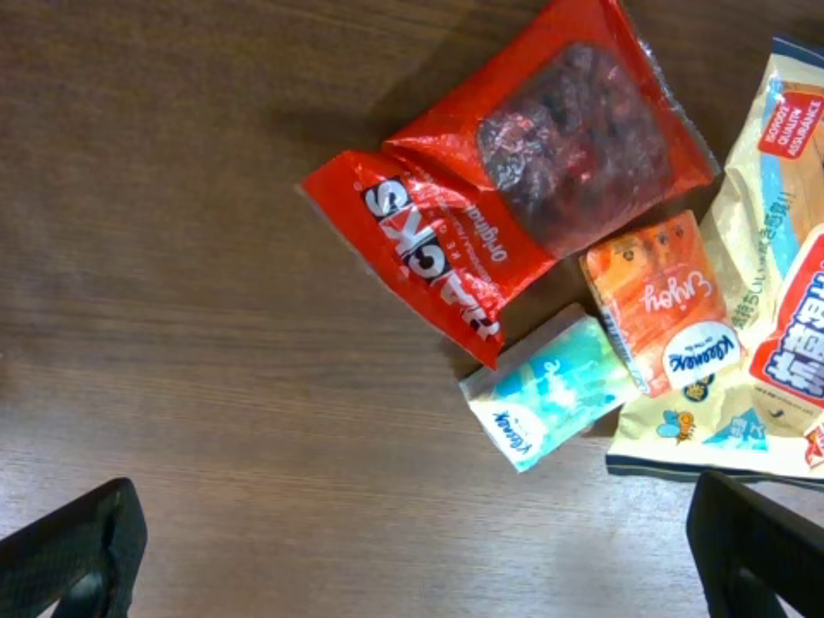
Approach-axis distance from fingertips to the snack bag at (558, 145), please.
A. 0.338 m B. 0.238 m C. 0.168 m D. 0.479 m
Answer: C.
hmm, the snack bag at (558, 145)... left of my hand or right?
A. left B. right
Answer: B.
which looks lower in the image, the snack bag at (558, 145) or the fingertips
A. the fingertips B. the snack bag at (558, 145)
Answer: A.
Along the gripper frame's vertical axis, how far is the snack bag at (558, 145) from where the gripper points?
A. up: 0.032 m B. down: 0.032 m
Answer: A.
